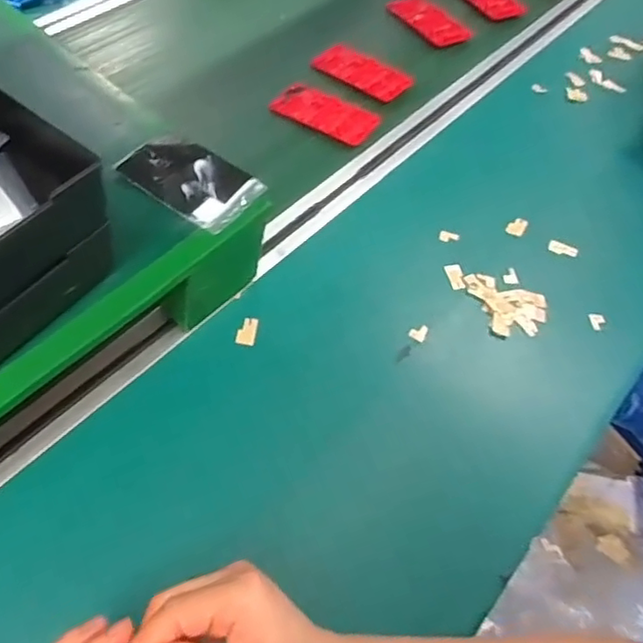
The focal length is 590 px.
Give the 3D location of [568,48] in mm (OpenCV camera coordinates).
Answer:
(323, -377, 842)

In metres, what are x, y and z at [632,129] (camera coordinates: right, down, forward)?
(0.381, -0.253, 0.817)

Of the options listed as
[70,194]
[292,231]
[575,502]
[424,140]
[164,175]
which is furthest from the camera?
[575,502]

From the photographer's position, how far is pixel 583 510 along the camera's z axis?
0.814 meters

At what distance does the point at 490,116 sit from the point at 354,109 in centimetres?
17.7

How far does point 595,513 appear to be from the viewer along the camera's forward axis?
0.813m

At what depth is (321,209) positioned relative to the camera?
61.8cm

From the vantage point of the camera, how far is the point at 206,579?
1.042 ft

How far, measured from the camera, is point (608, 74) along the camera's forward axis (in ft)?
2.734

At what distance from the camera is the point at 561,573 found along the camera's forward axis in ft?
2.273

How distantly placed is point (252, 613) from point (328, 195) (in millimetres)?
425

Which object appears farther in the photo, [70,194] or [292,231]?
[292,231]

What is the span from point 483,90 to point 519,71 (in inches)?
2.77

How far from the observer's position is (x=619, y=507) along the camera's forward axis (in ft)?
2.693

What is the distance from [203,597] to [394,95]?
0.606 meters

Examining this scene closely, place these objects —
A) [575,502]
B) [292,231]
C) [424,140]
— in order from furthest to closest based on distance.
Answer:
[575,502]
[424,140]
[292,231]

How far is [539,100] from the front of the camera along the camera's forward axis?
788 mm

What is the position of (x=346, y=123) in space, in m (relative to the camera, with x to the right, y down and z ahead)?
(0.022, -0.237, 0.688)

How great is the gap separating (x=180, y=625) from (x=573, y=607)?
478 millimetres

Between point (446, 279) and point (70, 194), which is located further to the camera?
point (446, 279)

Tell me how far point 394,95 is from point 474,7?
0.902ft

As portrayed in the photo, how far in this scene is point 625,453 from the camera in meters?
0.862

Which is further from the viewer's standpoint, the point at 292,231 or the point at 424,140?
the point at 424,140
